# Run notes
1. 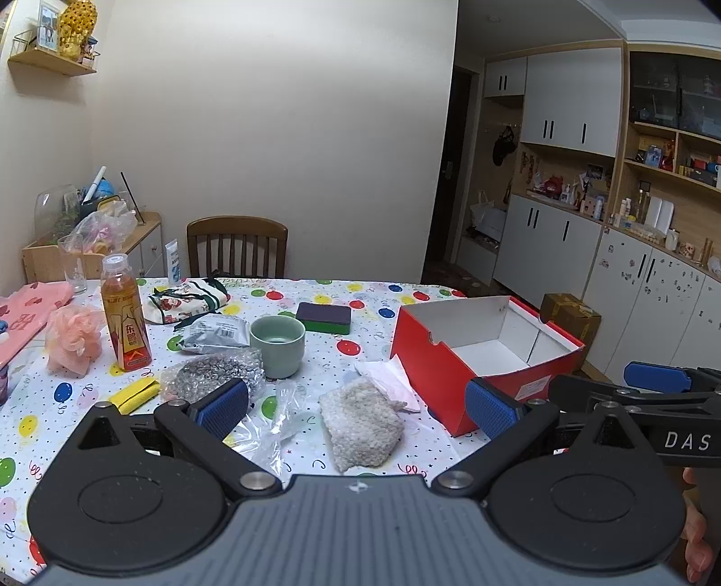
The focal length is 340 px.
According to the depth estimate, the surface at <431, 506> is 0.050 meters from the camera.
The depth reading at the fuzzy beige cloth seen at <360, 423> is 0.387 meters.
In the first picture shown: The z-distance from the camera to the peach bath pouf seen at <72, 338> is 0.376 meters.
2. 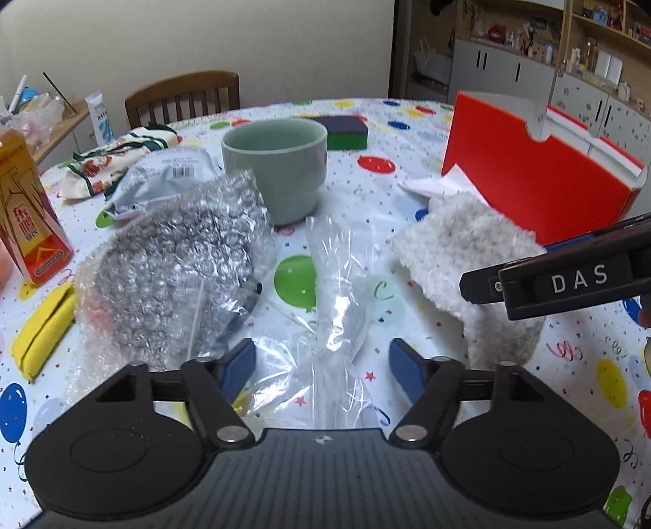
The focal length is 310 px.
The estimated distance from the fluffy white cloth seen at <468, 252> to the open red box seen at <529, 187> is 0.132 meters.
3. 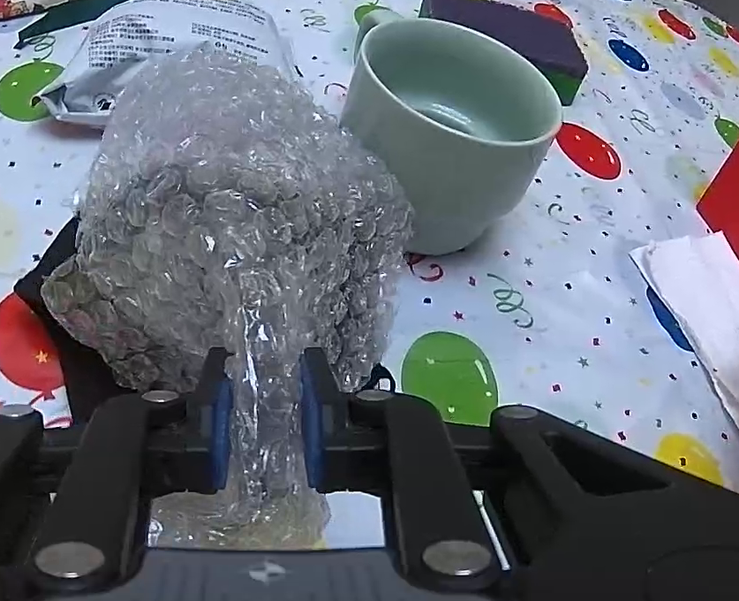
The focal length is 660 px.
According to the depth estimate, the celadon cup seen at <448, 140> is 0.221 meters from the camera.
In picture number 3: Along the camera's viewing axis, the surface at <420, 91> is 0.285 meters out.
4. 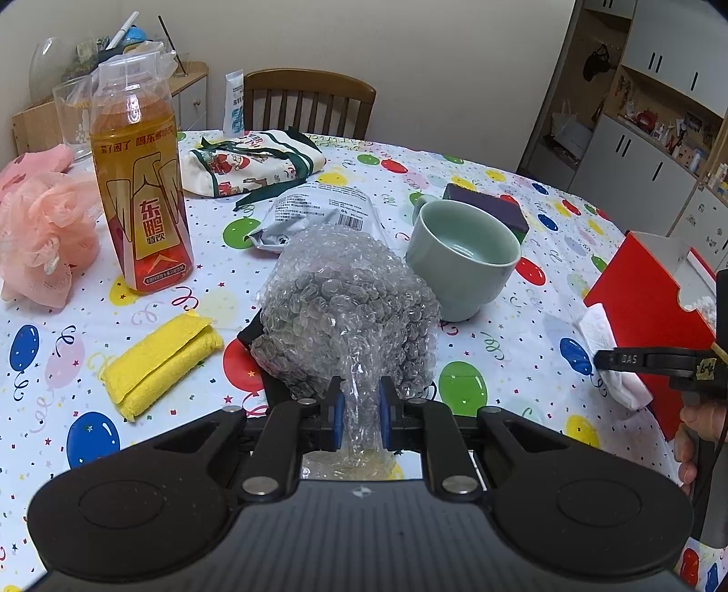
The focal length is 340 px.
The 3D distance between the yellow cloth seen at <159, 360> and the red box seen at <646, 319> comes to 0.416 meters.
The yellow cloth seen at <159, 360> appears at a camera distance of 0.181 meters.
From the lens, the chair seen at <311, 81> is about 0.906 meters away.
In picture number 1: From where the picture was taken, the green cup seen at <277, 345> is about 0.453 meters away.
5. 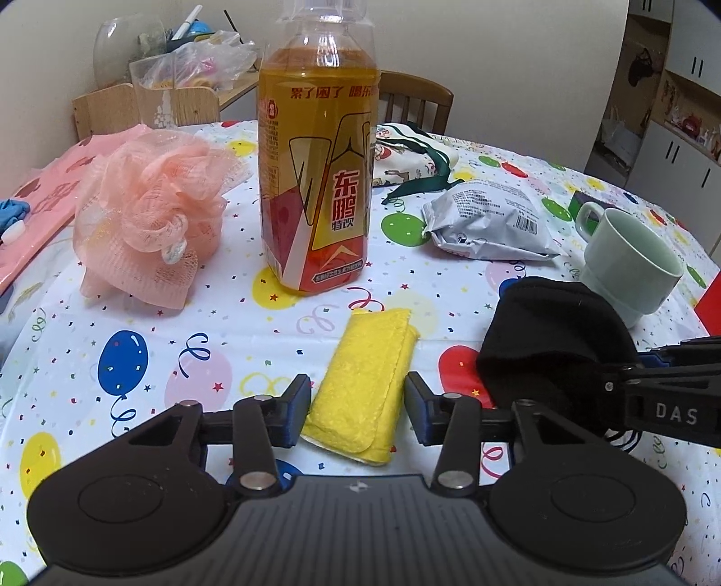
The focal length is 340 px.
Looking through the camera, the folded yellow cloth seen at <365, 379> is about 0.148 meters away.
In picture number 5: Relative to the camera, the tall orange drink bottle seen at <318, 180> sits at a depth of 0.159 meters.
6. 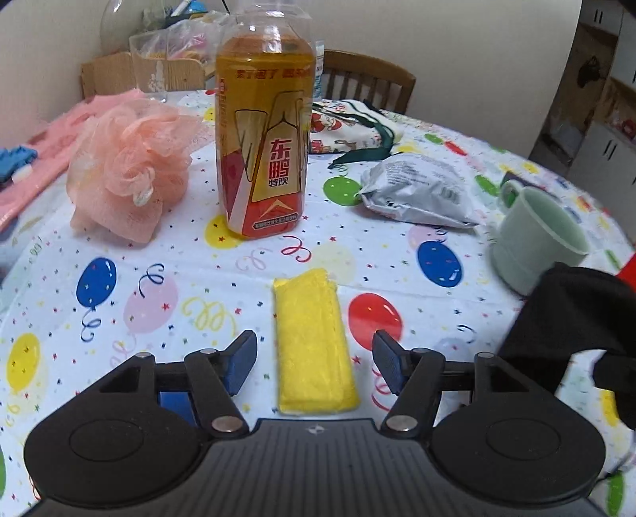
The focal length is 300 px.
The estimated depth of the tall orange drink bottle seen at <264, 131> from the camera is 0.162 meters.
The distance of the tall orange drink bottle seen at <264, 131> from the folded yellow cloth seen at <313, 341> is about 0.122 meters.
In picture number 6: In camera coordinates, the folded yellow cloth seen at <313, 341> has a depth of 0.152 meters.
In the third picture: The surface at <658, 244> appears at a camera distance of 0.328 meters.
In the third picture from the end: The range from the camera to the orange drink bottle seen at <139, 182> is 0.174 meters.
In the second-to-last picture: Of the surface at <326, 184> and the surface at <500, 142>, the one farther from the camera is the surface at <500, 142>.
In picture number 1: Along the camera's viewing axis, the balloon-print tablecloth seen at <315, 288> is 0.808 meters out.
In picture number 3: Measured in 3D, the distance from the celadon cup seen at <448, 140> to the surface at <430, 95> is 0.076 meters.
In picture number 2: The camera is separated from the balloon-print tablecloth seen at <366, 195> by 0.282 meters.
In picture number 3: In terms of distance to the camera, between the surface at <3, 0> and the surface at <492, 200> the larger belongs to the surface at <3, 0>.
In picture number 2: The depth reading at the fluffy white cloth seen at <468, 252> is 0.172 meters.
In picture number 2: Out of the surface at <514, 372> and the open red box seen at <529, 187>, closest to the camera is the surface at <514, 372>.
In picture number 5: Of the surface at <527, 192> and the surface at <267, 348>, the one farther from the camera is the surface at <527, 192>.
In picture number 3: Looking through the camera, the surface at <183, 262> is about 0.141 meters away.
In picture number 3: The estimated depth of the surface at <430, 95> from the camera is 0.288 meters.
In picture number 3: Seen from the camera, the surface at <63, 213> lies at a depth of 0.243 meters.
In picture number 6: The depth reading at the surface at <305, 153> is 0.194 meters.
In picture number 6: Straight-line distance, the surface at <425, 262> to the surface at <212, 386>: 0.202 meters.
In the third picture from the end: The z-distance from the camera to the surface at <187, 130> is 0.779 meters.
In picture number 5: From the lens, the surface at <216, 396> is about 0.157 meters away.
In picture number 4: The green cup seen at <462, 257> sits 0.217 meters from the camera.
